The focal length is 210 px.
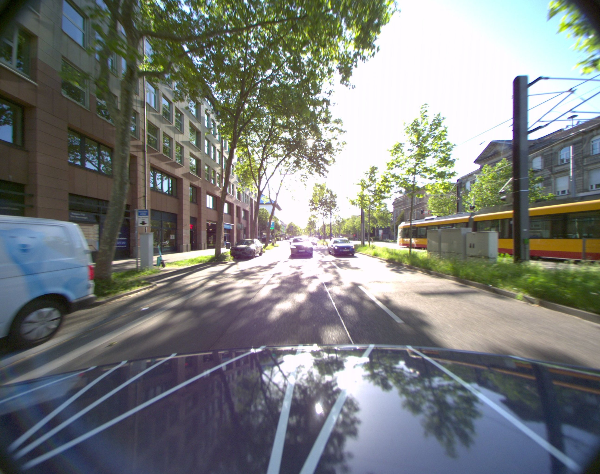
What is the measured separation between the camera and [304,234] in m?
20.7

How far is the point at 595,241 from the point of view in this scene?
9.40m

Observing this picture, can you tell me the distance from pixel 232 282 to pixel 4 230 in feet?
19.1

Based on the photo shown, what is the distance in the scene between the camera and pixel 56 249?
11.4ft

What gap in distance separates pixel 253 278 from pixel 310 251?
10.2 m

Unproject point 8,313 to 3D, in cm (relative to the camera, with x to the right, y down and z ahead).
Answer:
(-394, 100, 283)

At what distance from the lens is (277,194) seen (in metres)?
30.2

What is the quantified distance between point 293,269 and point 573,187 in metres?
35.0

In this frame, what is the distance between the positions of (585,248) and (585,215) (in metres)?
1.56

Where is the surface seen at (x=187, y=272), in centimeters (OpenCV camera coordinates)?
(-556, 162, 1028)

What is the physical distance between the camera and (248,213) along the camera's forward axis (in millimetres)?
45059

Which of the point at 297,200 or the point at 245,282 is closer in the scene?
the point at 245,282

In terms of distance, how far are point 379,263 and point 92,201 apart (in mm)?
16925

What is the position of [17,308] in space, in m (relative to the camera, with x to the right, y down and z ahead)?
(-3.94, 0.95, 2.93)

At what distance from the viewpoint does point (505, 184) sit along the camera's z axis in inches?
1206

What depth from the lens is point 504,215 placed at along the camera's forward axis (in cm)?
1351

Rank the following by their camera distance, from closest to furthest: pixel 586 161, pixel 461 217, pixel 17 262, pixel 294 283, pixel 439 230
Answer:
pixel 17 262 → pixel 294 283 → pixel 439 230 → pixel 461 217 → pixel 586 161

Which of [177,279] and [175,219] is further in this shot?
[175,219]

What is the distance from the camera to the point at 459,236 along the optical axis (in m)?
10.0

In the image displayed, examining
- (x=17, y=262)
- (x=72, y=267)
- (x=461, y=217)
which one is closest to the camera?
(x=17, y=262)

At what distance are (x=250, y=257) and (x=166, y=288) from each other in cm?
873

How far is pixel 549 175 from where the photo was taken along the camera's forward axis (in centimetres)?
3171

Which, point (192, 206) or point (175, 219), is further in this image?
point (192, 206)
